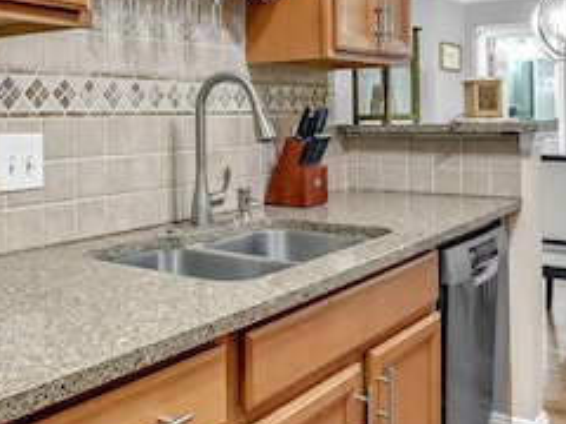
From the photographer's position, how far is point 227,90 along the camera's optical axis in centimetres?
220

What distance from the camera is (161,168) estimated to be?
1931mm

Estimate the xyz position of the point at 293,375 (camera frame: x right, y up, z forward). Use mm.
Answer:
(9, -281, 1341)

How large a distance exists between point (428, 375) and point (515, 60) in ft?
20.6

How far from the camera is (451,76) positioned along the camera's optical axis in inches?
287

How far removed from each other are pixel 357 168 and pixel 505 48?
5342 mm

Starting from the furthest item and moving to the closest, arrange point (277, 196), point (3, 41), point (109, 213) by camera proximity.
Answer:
point (277, 196) → point (109, 213) → point (3, 41)

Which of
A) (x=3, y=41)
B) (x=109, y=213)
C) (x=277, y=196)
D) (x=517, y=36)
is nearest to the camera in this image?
(x=3, y=41)

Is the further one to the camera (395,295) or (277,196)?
(277,196)

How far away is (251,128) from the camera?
7.65 ft

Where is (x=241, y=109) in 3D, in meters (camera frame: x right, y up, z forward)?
(-0.14, 0.33, 2.27)

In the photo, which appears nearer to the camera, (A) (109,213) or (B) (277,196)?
(A) (109,213)

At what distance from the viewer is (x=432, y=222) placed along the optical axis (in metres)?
1.99

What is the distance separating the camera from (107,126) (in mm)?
1741

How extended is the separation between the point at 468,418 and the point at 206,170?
38.5 inches

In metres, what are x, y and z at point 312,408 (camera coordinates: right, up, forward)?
(0.04, -0.35, 1.40)

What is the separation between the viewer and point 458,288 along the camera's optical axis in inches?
80.2

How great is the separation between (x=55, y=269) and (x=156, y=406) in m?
0.45

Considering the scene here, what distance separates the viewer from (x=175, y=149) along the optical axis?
1.98m

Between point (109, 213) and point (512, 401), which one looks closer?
point (109, 213)

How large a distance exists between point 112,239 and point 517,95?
6698 mm

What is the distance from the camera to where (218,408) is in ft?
3.81

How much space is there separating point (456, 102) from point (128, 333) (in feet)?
22.5
